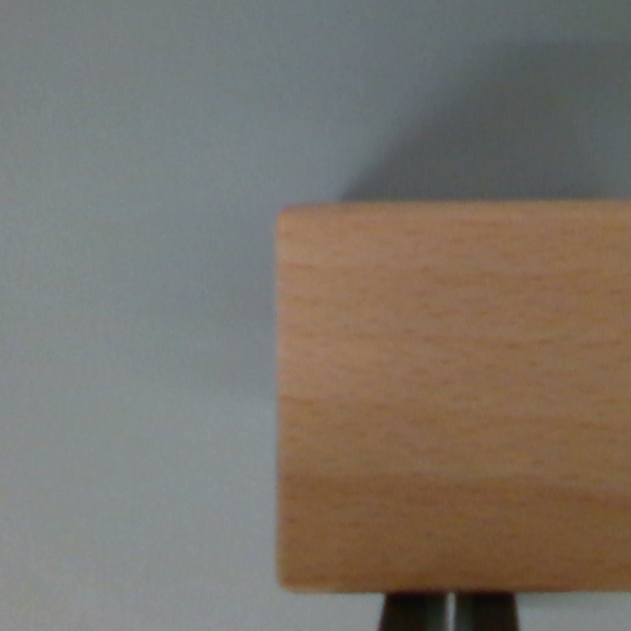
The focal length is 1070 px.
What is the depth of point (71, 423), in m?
0.160
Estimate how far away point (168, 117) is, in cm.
15.7
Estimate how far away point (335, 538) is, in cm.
11.6
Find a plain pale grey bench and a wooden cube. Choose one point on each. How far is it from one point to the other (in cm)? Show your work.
Plain pale grey bench: at (76, 136), depth ≈ 15.7 cm
Wooden cube: at (475, 397), depth ≈ 11.5 cm
Gap in the image plane ≈ 6.5 cm
Depth gap = 15.7 − 11.5 = 4.2 cm
Straight-line distance = √(gap in the image plane² + depth gap²) = √(6.5² + 4.2²) = 7.7 cm
